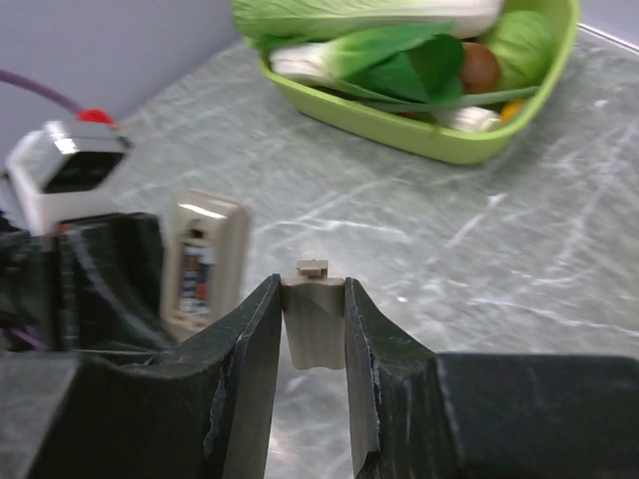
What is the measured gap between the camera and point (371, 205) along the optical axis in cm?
47.5

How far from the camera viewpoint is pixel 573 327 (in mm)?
374

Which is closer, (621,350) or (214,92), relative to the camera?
(621,350)

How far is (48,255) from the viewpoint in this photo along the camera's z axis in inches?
8.90

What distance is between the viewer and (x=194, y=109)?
1.994 feet

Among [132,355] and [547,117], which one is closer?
[132,355]

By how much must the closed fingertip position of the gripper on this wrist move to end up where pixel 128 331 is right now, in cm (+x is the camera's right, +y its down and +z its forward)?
(-11.3, 3.8, 8.2)

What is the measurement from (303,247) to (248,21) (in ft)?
0.877

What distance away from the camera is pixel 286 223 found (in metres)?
0.485

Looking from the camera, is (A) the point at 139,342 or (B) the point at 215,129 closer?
(A) the point at 139,342

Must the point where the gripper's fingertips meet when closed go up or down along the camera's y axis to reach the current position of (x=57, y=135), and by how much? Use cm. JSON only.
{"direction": "up", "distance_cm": 7.4}

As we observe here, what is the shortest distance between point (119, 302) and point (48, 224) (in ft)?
0.205

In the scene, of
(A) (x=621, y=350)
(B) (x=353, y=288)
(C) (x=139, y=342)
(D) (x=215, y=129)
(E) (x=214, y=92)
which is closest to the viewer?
(B) (x=353, y=288)

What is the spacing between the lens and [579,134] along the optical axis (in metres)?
0.471

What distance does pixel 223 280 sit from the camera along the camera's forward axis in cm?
22.6

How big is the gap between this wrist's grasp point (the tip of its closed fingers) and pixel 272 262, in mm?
319

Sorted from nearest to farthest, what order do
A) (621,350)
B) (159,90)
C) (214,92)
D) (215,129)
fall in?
1. (621,350)
2. (215,129)
3. (214,92)
4. (159,90)

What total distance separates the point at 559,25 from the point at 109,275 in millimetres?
535

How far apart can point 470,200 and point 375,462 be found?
0.429 m

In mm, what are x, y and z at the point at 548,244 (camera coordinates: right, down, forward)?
(236, 8, 416)

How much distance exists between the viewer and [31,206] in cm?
22.3

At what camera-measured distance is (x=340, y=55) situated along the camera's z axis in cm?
42.0

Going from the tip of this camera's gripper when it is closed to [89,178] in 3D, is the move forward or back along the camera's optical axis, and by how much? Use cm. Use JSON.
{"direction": "forward", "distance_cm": 9.0}

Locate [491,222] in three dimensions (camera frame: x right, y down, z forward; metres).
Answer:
(0.185, -0.017, 0.439)

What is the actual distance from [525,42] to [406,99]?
0.162 m

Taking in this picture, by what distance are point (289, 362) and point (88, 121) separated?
0.925 ft

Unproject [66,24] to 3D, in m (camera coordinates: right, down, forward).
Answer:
(-0.359, -0.293, 0.535)
